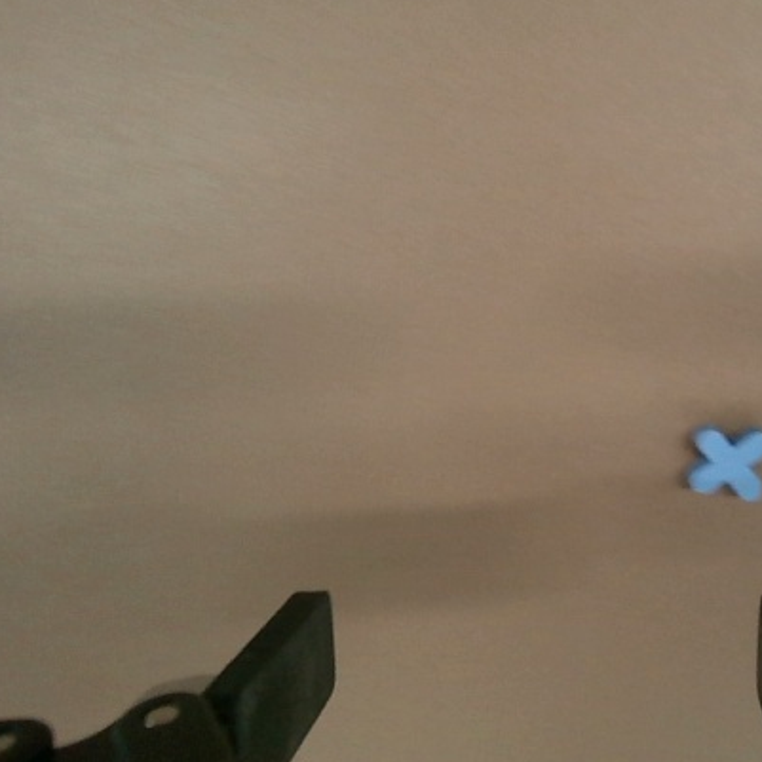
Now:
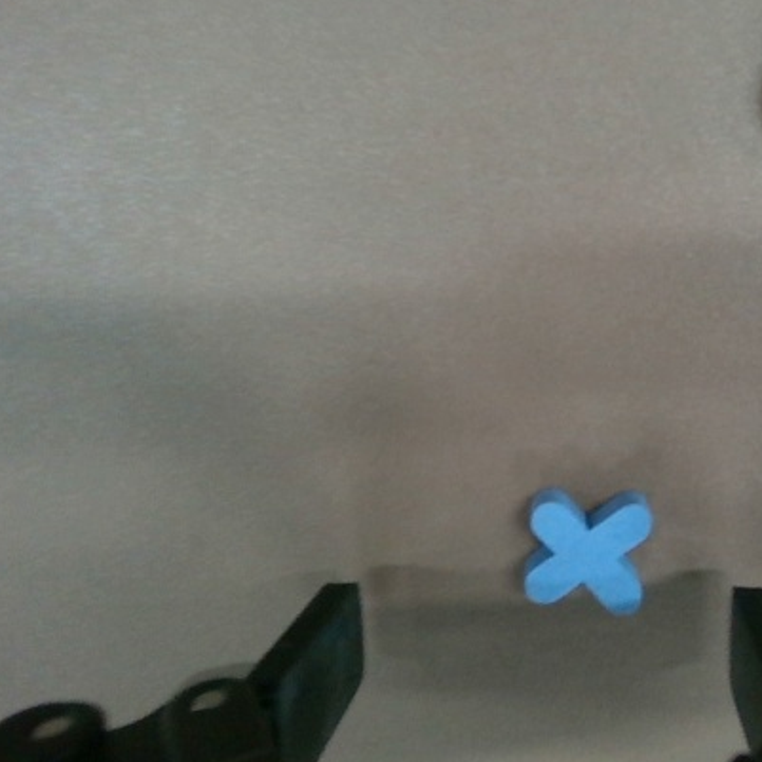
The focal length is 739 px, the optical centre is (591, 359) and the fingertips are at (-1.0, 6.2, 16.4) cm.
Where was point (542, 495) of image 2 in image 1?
[702, 426]
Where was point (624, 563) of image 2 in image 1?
[753, 470]
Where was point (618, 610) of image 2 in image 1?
[749, 499]
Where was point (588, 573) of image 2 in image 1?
[730, 475]
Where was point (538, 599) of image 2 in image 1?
[699, 490]
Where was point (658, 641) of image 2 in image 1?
out of view
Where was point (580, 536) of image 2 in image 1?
[727, 451]
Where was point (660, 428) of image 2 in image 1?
out of view
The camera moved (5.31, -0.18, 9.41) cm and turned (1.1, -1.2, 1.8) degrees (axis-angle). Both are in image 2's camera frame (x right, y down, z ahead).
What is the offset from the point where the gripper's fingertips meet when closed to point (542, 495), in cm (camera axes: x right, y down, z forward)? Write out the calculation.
Same point in image 1: (702, 426)
Lens distortion: small
Without the rotation = (702, 426) rotated by (-1.1, 1.2, -1.8) degrees = (720, 437)
Shift in x = 720 - 542 = 178 px
Pixels from centre = 720 - 591 = 129 px
Depth = (focal length * move right - pixels from centre * move ahead) / shift = (739 * 5.31 - 129 * 9.41) / 178 = (3924.09 - 1213.89) / 178 = 2710.2 / 178 = 15.2 cm
Right of the camera = (x - centre x) * depth / focal length = (542 - 591) * 15.2 / 739 = -1.0 cm
Down from the camera = (y - centre y) * depth / focal length = (495 - 359) * 15.2 / 739 = 2.8 cm
From the fingertips = (right, down, depth) - fingertips = (-1.0, 2.8, 15.2) - (-1.0, 6.2, 16.4) = (0.0, -3.4, -1.2) cm
Between the fingers? no
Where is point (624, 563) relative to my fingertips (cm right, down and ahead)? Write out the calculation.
Same point in image 1: (753, 470)
Lens distortion: small
Without the rotation = (753, 470) rotated by (-1.1, 1.2, -1.8) degrees = (773, 480)
Shift in x = 773 - 624 = 149 px
Pixels from centre = 773 - 591 = 182 px
Depth = (focal length * move right - pixels from centre * move ahead) / shift = (739 * 5.31 - 182 * 9.41) / 149 = (3924.09 - 1712.62) / 149 = 2211.47 / 149 = 14.8 cm
Right of the camera = (x - centre x) * depth / focal length = (624 - 591) * 14.8 / 739 = 0.7 cm
Down from the camera = (y - centre y) * depth / focal length = (563 - 359) * 14.8 / 739 = 4.1 cm
From the fingertips = (right, down, depth) - fingertips = (0.7, 4.1, 14.8) - (-1.0, 6.2, 16.4) = (1.7, -2.1, -1.6) cm
Between the fingers? no
